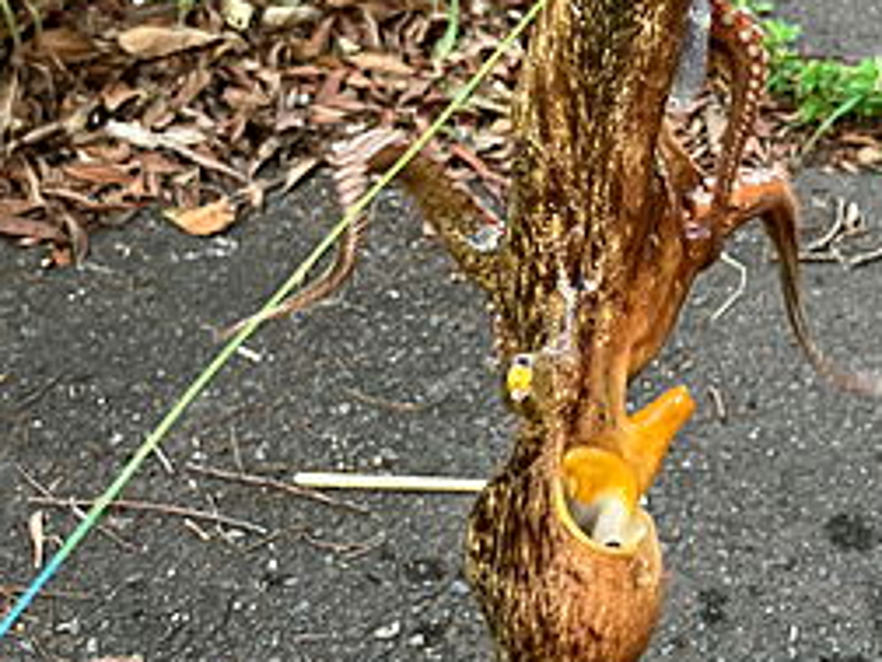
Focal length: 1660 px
Camera distance of the small stick on pavement at [162, 513]? Tell me briefly.

Approximately 92.3 cm.

Is the camera closer to the spot at [841, 436] than to the spot at [355, 656]? Yes or no?

no

What's the distance to the spot at [369, 632] from the camera position? Tell me briefly.

Looks like 87.9 cm.

Looking at this photo, what's the depth of the spot at [841, 572]? Tell me briefly.

Approximately 94.4 cm.

What's the spatial distance between the spot at [355, 656] and the small stick on pavement at [162, 513]? Tell me briefly.

My estimate is 14.4 cm.

distance from the spot at [841, 436] to the spot at [369, 632]? Tell me briefly.

Around 32.5 cm, point to point.

